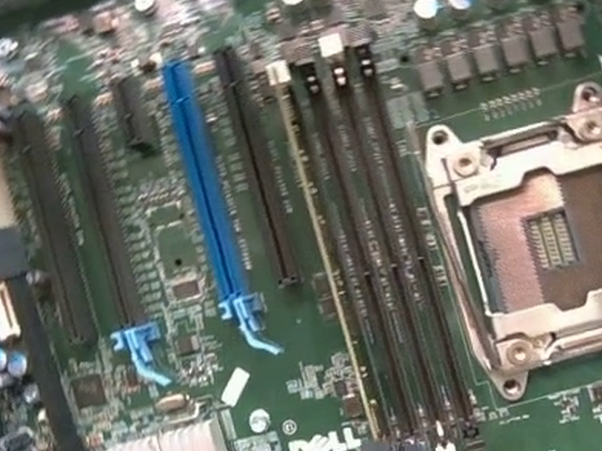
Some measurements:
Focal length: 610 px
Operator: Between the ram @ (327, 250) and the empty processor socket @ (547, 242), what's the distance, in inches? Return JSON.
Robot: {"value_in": 3.1}
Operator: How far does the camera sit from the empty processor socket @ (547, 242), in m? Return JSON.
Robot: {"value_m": 0.211}
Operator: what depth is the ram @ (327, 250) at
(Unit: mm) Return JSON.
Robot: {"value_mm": 224}
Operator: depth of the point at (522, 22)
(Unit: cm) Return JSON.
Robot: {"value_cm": 21.9}
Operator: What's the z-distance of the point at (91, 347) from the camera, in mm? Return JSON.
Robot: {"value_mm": 237}
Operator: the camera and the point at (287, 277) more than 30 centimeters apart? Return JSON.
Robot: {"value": false}
